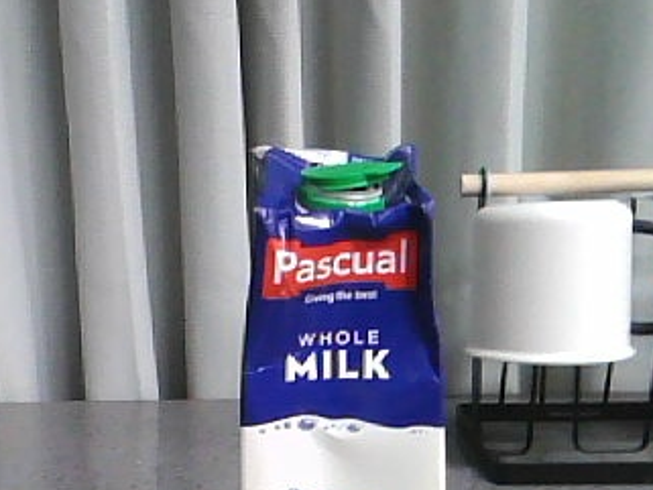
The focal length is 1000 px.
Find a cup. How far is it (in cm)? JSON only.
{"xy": [552, 261], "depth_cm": 54.3}
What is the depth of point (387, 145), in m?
0.773
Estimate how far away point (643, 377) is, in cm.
70.6
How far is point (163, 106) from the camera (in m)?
0.781
